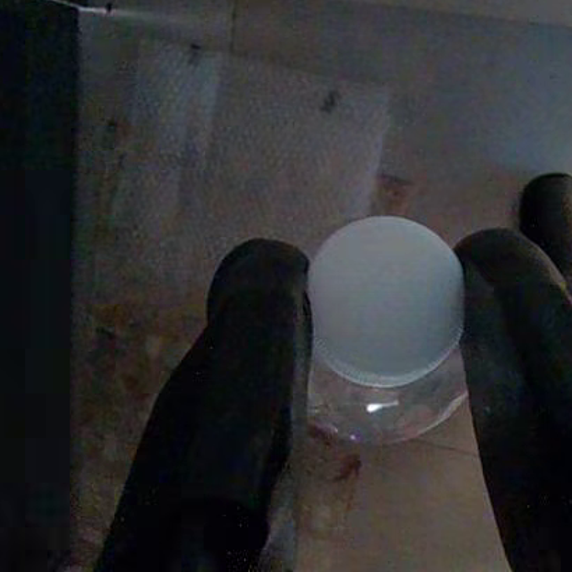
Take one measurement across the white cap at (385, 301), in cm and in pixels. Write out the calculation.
Actual size ~ 2.9 cm
Edges: (385, 216), (385, 385)
Apparent size = 385 - 216 = 169 px
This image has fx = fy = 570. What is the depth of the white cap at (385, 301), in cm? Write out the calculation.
Distance = focal length * actual size / apparent size = 570 * 2.9 / 169 = 9.8 cm
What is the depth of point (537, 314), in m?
0.07
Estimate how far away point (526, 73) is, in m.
0.59
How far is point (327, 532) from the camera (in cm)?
77.0
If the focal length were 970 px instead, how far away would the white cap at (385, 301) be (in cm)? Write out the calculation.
Distance = focal length * actual size / apparent size = 970 * 2.9 / 169 = 16.6 cm
